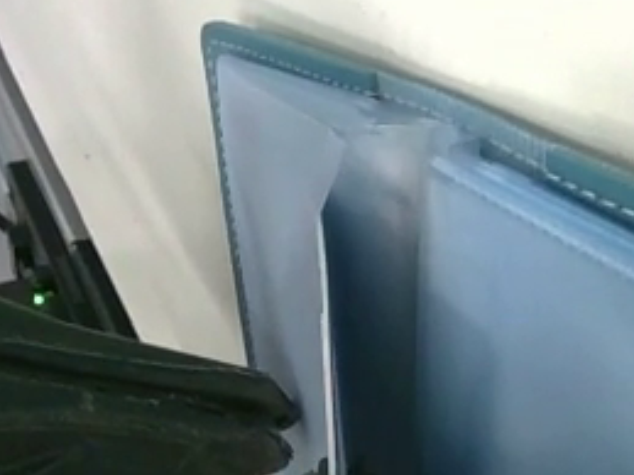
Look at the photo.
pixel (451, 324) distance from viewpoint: 0.121 m
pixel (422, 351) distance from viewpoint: 0.129 m
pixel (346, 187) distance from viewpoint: 0.138 m
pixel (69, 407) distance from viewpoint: 0.165 m
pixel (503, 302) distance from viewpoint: 0.110 m
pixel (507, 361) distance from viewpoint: 0.111 m
